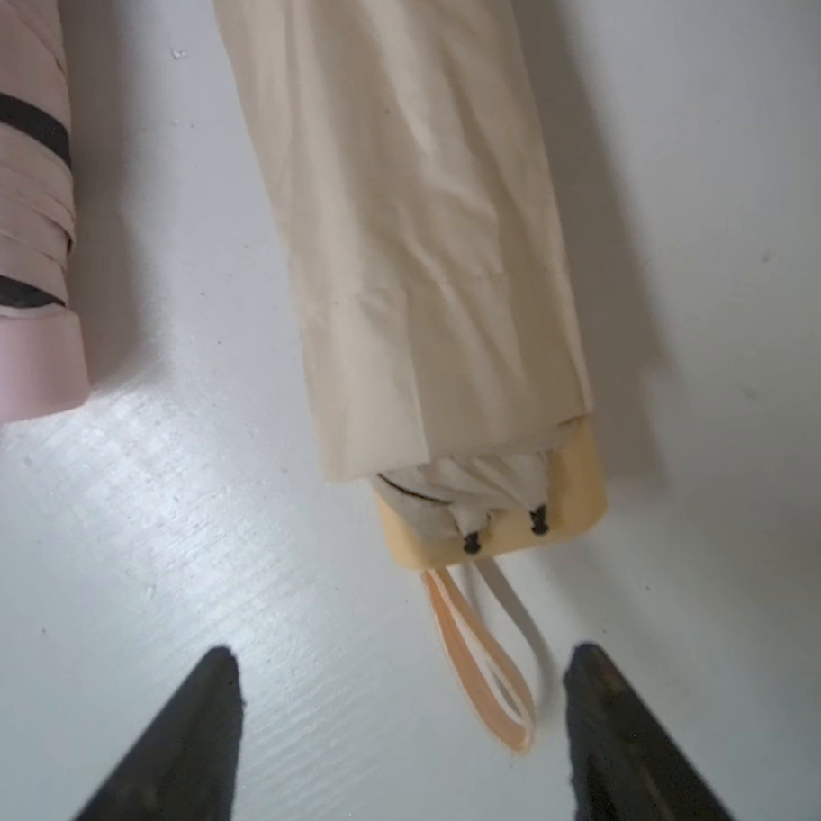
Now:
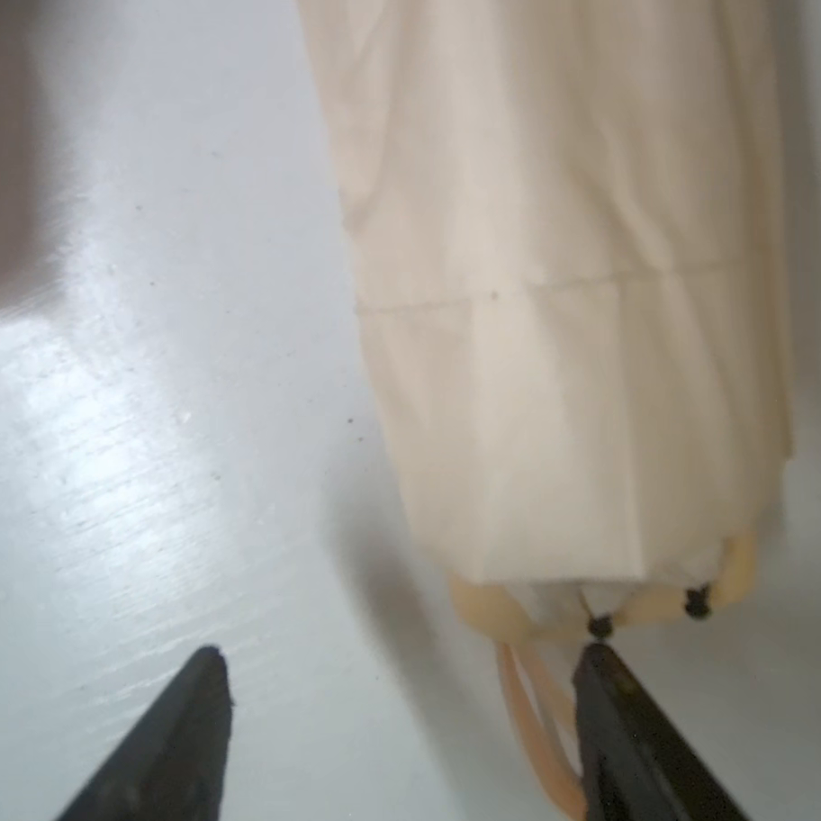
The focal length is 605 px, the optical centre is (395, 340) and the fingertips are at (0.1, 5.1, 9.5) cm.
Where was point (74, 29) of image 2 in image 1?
[145, 189]
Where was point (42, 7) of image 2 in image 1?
[125, 181]
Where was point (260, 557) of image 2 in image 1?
[328, 526]
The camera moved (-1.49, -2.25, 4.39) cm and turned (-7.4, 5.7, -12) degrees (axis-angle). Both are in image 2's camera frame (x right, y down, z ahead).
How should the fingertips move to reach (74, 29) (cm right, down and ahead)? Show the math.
In image 1: (145, 189)
Lens distortion: small
Without the rotation = (145, 189) rotated by (7.4, -5.7, 12) degrees = (107, 33)
Parallax in x = 107 - 74 = 33 px
Pixels from centre = 107 - 395 = -288 px
Depth = (focal length · move right - pixels from centre · move ahead) / parallax = (605 · (-1.49) - (-288) · 4.39) / 33 = (-901.45 - (-1264.32)) / 33 = 362.87 / 33 = 11.0 cm
Right of the camera ≈ -5.9 cm
Down from the camera ≈ -5.2 cm
Offset = (right, down, depth) - fingertips = (-5.9, -5.2, 11.0) - (0.1, 5.1, 9.5) = (-6.0, -10.3, 1.5) cm
Is that point where the fingertips would close? no
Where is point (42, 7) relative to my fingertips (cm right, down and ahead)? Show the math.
In image 1: (125, 181)
Lens distortion: small
Without the rotation = (125, 181) rotated by (7.4, -5.7, 12) degrees = (86, 18)
Parallax in x = 86 - 42 = 44 px
Pixels from centre = 86 - 395 = -309 px
Depth = (focal length · move right - pixels from centre · move ahead) / parallax = (605 · (-1.49) - (-309) · 4.39) / 44 = (-901.45 - (-1356.51)) / 44 = 455.06 / 44 = 10.3 cm
Right of the camera ≈ -6.0 cm
Down from the camera ≈ -5.2 cm
Offset = (right, down, depth) - fingertips = (-6.0, -5.2, 10.3) - (0.1, 5.1, 9.5) = (-6.1, -10.3, 0.8) cm
Is that point where the fingertips would close? no
